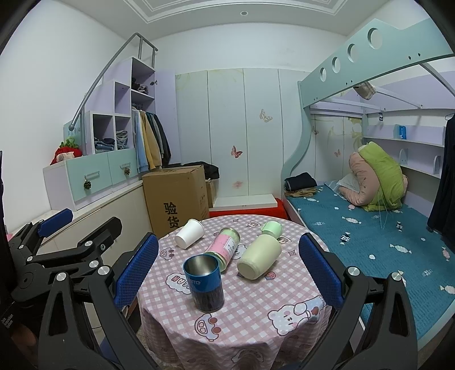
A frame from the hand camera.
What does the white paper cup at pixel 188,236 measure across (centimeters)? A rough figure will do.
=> Somewhere near 6 centimeters.
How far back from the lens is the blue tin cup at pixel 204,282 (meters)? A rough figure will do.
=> Approximately 0.26 meters.
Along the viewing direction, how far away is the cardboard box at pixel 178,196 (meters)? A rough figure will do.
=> Roughly 1.25 meters from the viewpoint.
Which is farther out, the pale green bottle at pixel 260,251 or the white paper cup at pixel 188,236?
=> The white paper cup is further away.
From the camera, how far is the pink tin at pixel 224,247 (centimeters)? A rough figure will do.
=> 42 centimeters, roughly.
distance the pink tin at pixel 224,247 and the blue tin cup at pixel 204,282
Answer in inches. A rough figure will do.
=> Straight line: 6 inches.
